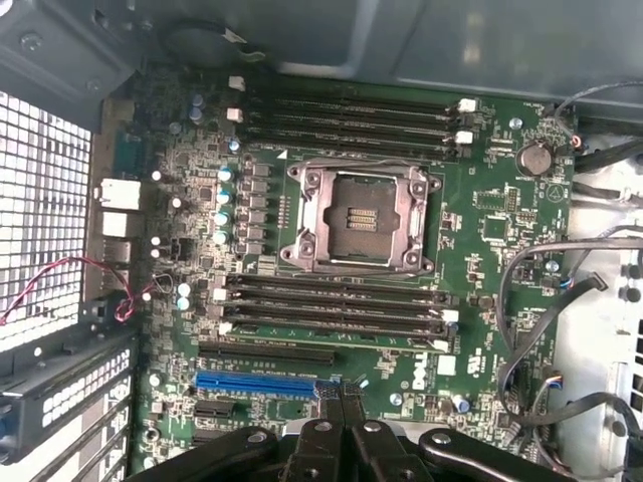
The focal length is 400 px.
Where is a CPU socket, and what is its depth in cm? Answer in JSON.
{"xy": [363, 211], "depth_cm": 26.9}
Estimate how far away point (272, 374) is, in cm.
27.3
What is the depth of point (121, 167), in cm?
25.7
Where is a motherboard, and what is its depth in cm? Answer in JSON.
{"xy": [336, 225], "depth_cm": 26.8}
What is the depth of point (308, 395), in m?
0.266
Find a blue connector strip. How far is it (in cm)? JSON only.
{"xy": [208, 381], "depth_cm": 26.3}
